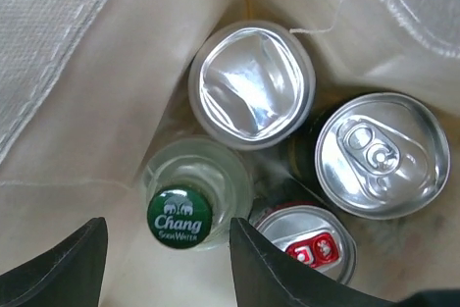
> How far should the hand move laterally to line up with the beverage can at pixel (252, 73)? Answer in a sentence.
The left-right offset of the beverage can at pixel (252, 73) with respect to the end effector is 3.6 cm right.
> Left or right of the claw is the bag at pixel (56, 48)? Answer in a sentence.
With respect to the fingers, the bag is located on the left.
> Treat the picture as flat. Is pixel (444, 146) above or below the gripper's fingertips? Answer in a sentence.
In the picture, pixel (444, 146) is above the gripper's fingertips.
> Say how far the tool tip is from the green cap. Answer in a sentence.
The gap between the jaw tips and the green cap is about 0.8 cm.
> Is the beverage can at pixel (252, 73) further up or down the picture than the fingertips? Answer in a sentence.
In the picture, the beverage can at pixel (252, 73) appears further up.
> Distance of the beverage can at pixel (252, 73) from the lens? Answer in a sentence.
The z-distance from the camera to the beverage can at pixel (252, 73) is 16.2 cm.
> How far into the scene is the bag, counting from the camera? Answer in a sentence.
The bag sits 8.9 cm from the camera.
